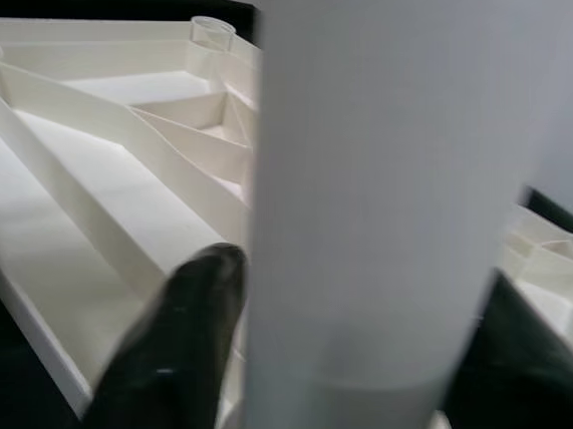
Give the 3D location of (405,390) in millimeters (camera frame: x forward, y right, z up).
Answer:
(62, 18, -27)

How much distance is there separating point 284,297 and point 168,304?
0.020 meters

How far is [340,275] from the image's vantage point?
56 millimetres

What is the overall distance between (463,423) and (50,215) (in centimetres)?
18.8

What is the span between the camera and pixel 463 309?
5.9 centimetres

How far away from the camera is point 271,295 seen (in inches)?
2.45

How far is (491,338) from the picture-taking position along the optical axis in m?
0.059

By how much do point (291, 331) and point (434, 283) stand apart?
0.022m

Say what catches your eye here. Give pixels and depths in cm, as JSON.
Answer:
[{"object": "leg", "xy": [374, 206], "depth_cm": 5.2}]

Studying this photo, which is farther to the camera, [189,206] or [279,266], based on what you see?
[189,206]

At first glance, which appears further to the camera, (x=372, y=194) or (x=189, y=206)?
(x=189, y=206)

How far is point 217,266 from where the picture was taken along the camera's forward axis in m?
0.078

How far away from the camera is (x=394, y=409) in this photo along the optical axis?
0.063m

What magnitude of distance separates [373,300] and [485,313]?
20mm

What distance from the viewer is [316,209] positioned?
0.054m

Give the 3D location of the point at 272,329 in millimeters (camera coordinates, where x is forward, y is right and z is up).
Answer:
(64, -2, -18)

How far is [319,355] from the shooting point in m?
0.060
